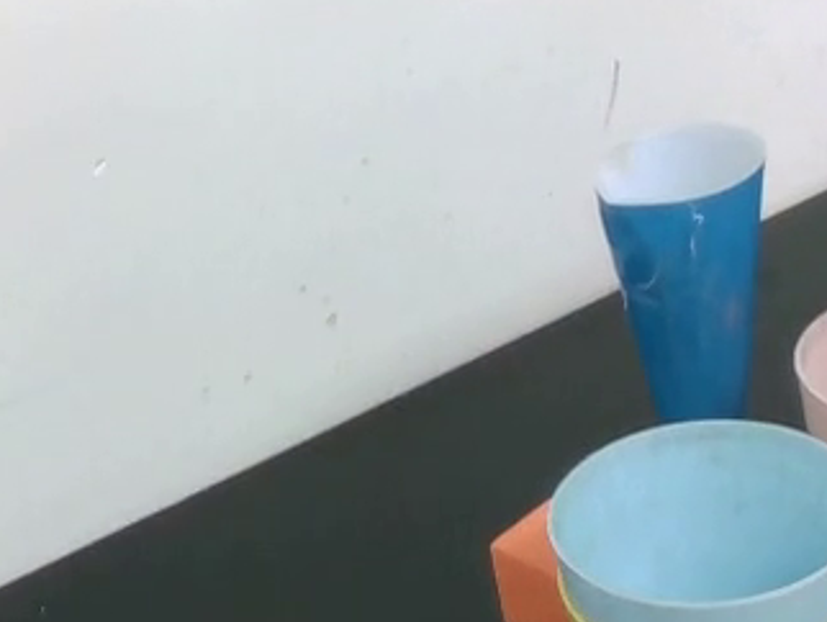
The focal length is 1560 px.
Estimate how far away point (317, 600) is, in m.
0.608
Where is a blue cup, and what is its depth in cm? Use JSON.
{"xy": [681, 188], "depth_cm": 54.8}
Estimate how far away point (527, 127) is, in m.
0.705
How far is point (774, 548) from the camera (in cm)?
44.7
